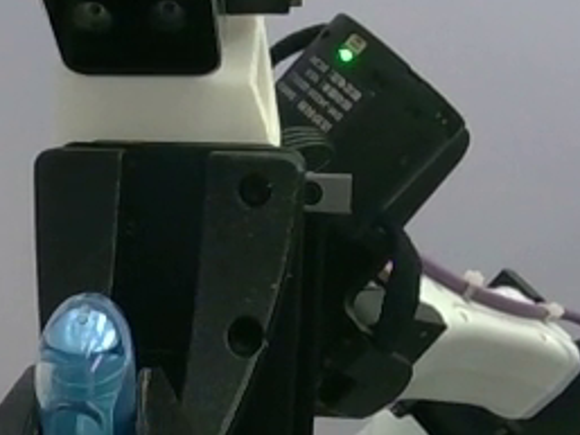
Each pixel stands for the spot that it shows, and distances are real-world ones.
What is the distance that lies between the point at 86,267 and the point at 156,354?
3.0cm

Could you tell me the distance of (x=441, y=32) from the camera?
0.767 m

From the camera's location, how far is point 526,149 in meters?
0.781

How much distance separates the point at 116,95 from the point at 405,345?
0.177m

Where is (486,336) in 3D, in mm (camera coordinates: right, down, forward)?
(93, 59, 444)

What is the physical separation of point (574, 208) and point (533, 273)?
63 mm

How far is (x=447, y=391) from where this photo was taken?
45.2 centimetres

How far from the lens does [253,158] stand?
200 mm

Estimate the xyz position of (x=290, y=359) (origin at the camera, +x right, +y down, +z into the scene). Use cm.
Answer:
(-0.1, 3.5, 21.5)

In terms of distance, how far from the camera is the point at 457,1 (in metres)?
0.766

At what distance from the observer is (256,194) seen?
0.200m

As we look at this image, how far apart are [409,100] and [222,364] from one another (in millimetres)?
130

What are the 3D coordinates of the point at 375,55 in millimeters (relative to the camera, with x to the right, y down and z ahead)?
(25, -50, 286)

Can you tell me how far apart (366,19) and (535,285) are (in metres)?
0.267

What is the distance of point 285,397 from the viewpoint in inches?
8.53

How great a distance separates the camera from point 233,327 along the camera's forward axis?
0.191 m

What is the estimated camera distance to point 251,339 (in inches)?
7.52

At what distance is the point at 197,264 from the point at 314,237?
0.108 ft
